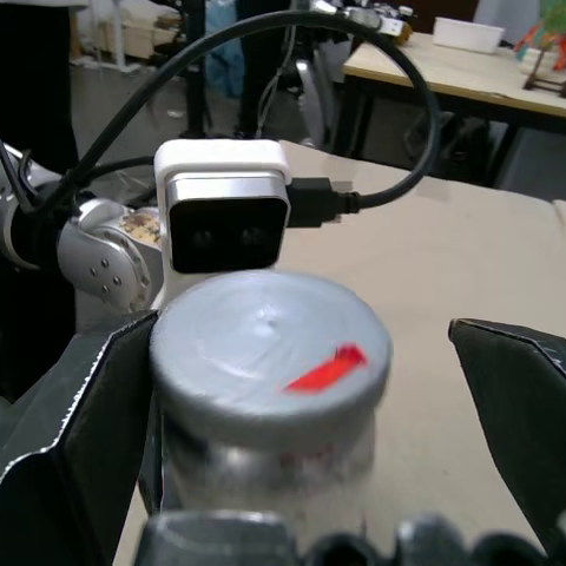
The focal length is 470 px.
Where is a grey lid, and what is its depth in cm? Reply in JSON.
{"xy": [245, 333], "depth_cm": 8.7}
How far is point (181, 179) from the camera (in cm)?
15.6
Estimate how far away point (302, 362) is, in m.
0.081
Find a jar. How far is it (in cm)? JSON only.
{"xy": [271, 360], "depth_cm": 8.1}
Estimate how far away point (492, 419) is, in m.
0.087
